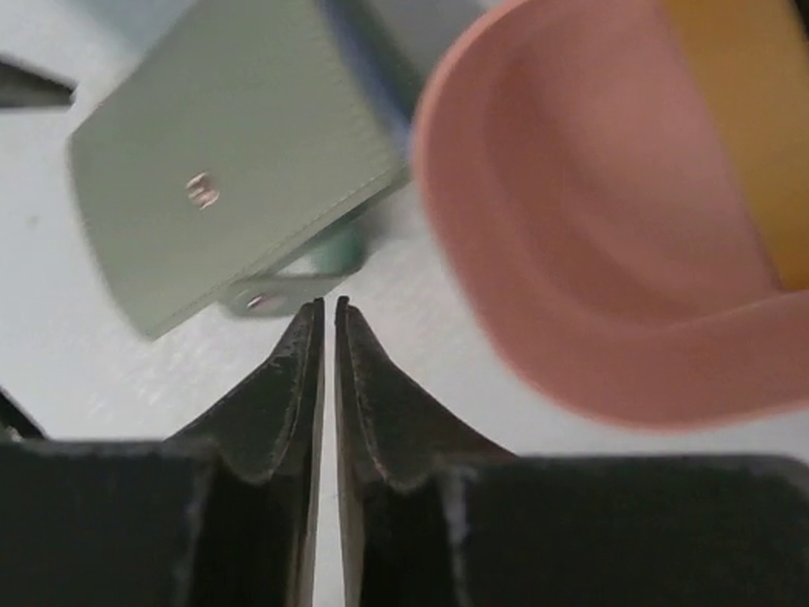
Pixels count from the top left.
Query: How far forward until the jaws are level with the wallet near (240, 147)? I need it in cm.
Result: I'd say 4.6 centimeters.
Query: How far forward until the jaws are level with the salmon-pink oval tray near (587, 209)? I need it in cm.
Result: I'd say 3.7 centimeters.
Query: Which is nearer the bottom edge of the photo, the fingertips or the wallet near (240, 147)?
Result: The fingertips are closer to the bottom edge than the wallet near (240, 147).
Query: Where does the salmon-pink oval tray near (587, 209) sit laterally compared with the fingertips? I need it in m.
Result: Should be 0.069 meters to the right.
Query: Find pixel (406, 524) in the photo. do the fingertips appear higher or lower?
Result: The fingertips are higher in the photo.
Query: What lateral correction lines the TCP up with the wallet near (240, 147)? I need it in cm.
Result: My estimate is 2.3 centimeters to the left.
